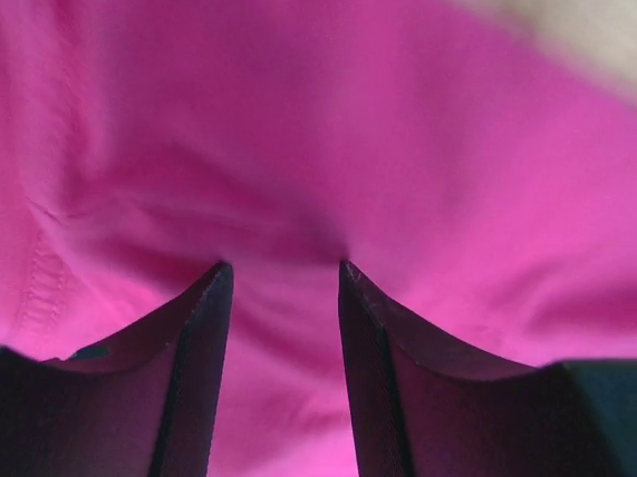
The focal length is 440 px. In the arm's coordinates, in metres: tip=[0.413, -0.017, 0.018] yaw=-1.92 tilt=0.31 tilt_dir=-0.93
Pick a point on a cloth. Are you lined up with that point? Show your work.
Cloth: at (276, 109)
Spot straight below the gripper: (282, 265)
Gap right in the image ~ -0.002 m
Gap up in the image ~ 0.057 m
Image right, in the arm's axes = (cos(yaw), sin(yaw)) = (cos(-1.92), sin(-1.92)) = (-0.342, -0.940)
Image up, in the arm's axes = (-sin(yaw), cos(yaw)) = (0.940, -0.342)
Move = gap right * image right + gap up * image up = -0.002 * (-0.342, -0.940) + 0.057 * (0.940, -0.342) = (0.054, -0.018) m
Goal = tip + move = (0.413, -0.017) + (0.054, -0.018) = (0.467, -0.035) m
Length of the move = sqrt(0.054**2 + (-0.018)**2) = 0.057 m
Lined up (within 0.02 m)? 0.057 >= 0.02, so no
